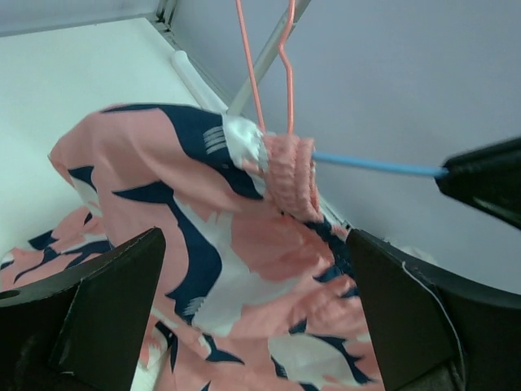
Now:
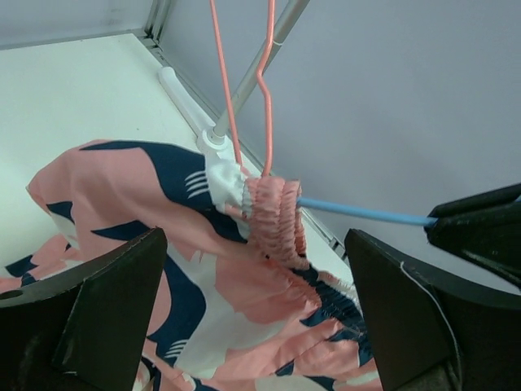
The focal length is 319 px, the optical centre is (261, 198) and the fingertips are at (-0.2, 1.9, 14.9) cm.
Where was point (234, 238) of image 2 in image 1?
[250, 195]
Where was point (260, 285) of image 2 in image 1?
[275, 243]
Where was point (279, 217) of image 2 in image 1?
[294, 169]
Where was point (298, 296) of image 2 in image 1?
[311, 252]
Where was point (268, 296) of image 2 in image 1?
[282, 254]
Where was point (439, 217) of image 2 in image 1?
[450, 167]
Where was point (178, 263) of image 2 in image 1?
[195, 224]
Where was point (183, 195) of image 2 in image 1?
[202, 152]
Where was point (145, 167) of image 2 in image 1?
[164, 126]
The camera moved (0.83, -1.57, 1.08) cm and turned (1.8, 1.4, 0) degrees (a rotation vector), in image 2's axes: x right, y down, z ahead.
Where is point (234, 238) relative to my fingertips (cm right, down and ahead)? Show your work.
Same point in image 1: (250, 195)
Lens distortion: small
Without the rotation = (250, 195) rotated by (-1.8, -1.4, 0) degrees = (242, 205)
Shift in y = 205 - 238 = -33 px
Pixels from centre = 205 - 198 = 7 px
Depth = (focal length · move down - pixels from centre · move ahead) / shift = (319 · (-1.57) - 7 · 1.08) / (-33) = (-500.83 - 7.56) / (-33) = -508.39 / (-33) = 15.4 cm
Right of the camera = (x - centre x) · depth / focal length = (234 - 261) · 15.4 / 319 = -1.3 cm
Down from the camera = (y - centre y) · depth / focal length = (238 - 198) · 15.4 / 319 = 1.9 cm
Offset = (right, down, depth) - fingertips = (-1.3, 1.9, 15.4) - (-0.2, 1.9, 14.9) = (-1.1, 0.0, 0.5) cm
Would closing now pinch that exact spot? yes
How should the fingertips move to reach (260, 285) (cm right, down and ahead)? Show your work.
Same point in image 1: (275, 243)
Lens distortion: small
Without the rotation = (275, 243) rotated by (-1.8, -1.4, 0) degrees = (267, 253)
Shift in y = 253 - 285 = -32 px
Pixels from centre = 253 - 198 = 55 px
Depth = (focal length · move down - pixels from centre · move ahead) / shift = (319 · (-1.57) - 55 · 1.08) / (-32) = (-500.83 - 59.4) / (-32) = -560.23 / (-32) = 17.5 cm
Right of the camera = (x - centre x) · depth / focal length = (260 - 261) · 17.5 / 319 = -0.1 cm
Down from the camera = (y - centre y) · depth / focal length = (285 - 198) · 17.5 / 319 = 4.8 cm
Offset = (right, down, depth) - fingertips = (-0.1, 4.8, 17.5) - (-0.2, 1.9, 14.9) = (0.1, 2.9, 2.6) cm
Would closing now pinch that exact spot? no
